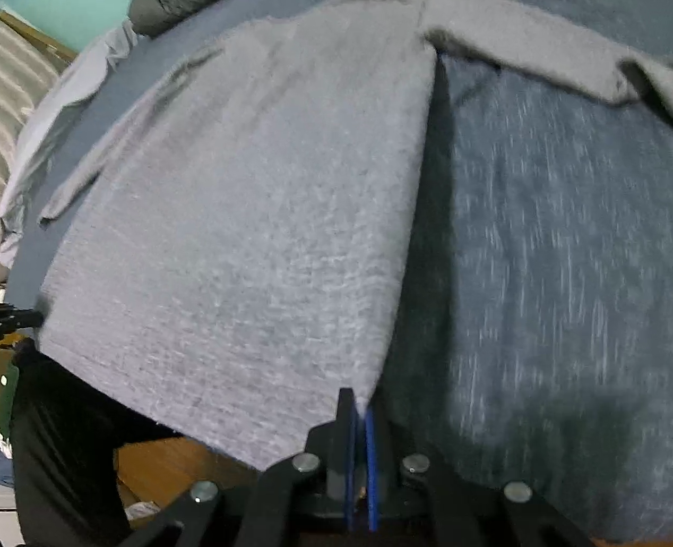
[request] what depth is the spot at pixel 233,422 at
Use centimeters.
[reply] 14.3 centimeters
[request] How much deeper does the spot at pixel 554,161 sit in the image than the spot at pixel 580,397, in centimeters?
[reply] 6.5 centimeters
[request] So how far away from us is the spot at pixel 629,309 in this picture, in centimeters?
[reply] 14.7 centimeters
